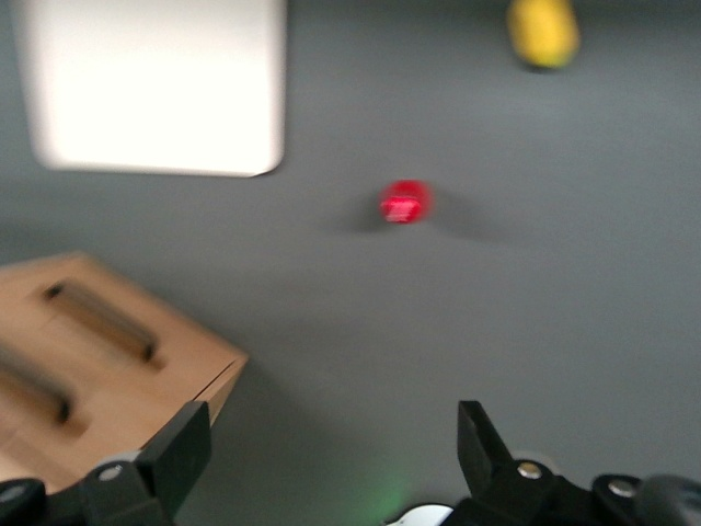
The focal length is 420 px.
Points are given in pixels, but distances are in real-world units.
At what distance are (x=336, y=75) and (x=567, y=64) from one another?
298mm

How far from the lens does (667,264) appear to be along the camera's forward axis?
568mm

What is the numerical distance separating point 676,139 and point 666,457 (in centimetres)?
46.6

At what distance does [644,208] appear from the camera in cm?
55.6

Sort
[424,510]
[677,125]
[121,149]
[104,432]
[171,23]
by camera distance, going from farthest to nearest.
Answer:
[424,510]
[121,149]
[171,23]
[677,125]
[104,432]

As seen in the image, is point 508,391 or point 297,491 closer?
point 508,391

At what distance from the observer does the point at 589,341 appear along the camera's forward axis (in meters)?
0.61

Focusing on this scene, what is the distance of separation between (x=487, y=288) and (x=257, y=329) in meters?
0.36

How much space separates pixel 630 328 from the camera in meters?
0.59

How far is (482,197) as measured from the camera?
0.58 metres

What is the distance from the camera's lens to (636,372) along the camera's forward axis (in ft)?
2.00

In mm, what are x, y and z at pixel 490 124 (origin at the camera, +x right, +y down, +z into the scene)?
(179, -185, 560)

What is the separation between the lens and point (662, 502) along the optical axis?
0.274 ft

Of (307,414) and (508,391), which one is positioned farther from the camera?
(307,414)

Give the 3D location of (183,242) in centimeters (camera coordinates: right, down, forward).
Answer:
(-27.1, -3.3, 66.5)

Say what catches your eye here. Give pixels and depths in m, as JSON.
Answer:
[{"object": "blurred cabinet", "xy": [131, 362], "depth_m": 0.561}]

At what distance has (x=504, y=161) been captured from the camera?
1.863 ft

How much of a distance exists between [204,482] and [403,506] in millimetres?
364
